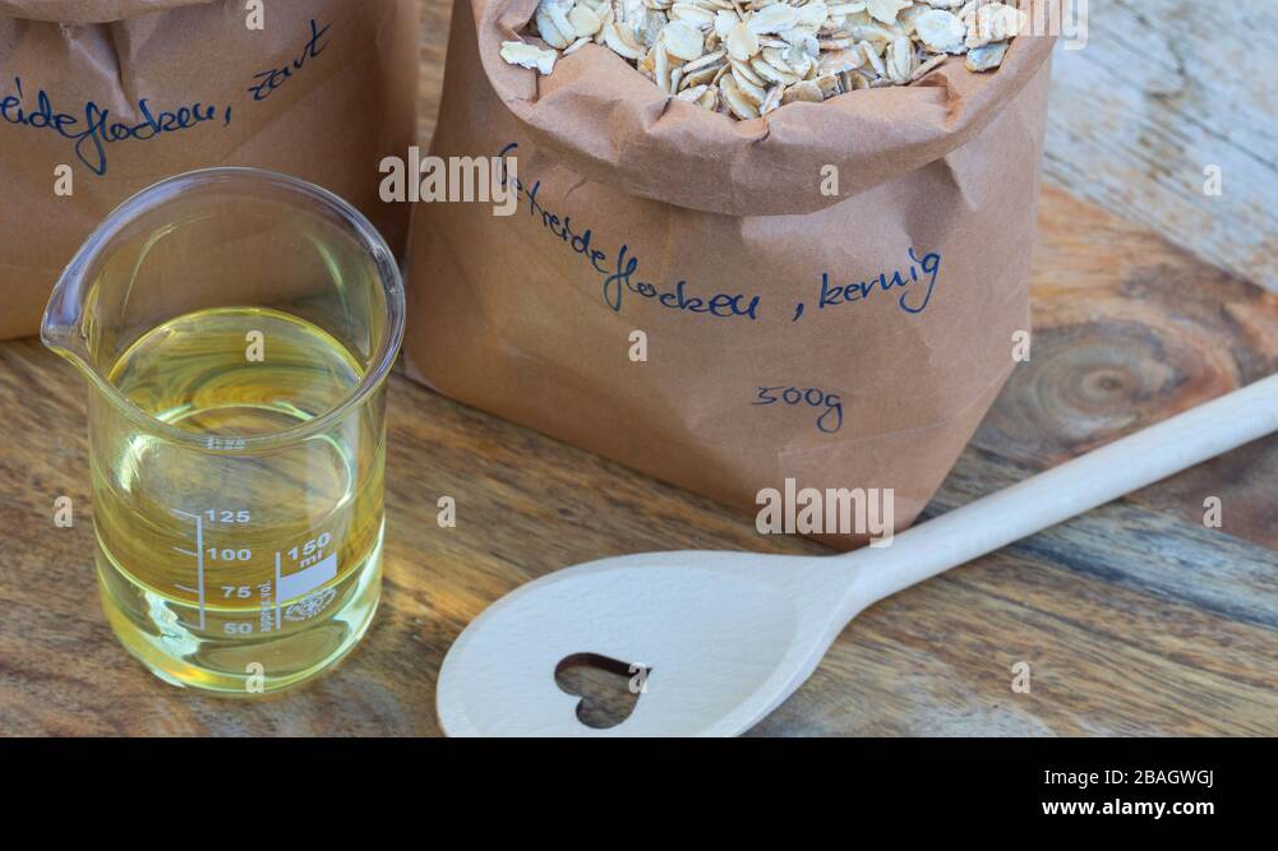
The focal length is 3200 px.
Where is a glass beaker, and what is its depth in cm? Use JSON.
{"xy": [234, 424], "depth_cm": 66.4}
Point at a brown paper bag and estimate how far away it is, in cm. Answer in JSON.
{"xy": [730, 194], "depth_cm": 59.7}
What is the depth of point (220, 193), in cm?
65.0
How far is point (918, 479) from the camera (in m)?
0.674
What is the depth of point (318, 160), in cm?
68.1
